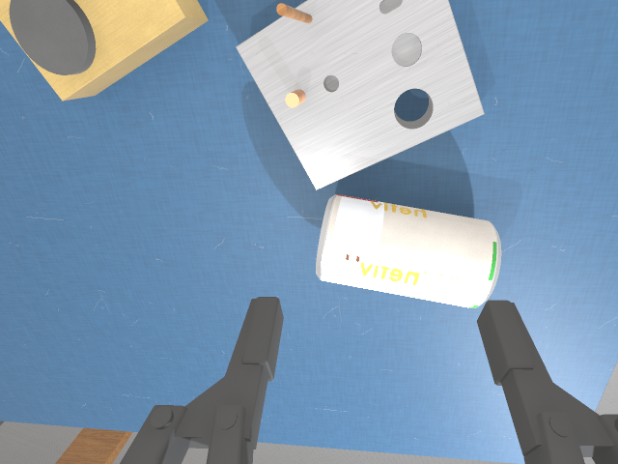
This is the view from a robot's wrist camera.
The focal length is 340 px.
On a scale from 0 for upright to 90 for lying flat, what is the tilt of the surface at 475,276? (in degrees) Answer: 75 deg
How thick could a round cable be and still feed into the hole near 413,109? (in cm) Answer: 2.4 cm
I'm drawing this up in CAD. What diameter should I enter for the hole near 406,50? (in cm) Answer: 1.8 cm
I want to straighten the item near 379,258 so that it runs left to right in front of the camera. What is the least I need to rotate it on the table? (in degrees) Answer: 5 deg
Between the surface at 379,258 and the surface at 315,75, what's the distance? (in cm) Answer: 12.3 cm
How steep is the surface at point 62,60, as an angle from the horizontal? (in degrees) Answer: 0 deg
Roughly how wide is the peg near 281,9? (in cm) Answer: 0.5 cm
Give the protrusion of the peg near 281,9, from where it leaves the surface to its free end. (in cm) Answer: 5.9 cm
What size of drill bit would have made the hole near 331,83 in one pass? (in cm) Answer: 1.0 cm
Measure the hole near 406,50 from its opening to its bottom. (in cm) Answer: 0.5 cm
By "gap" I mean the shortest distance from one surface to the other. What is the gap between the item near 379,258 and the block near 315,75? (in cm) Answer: 0.9 cm
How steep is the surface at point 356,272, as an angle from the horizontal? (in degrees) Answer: 8 deg
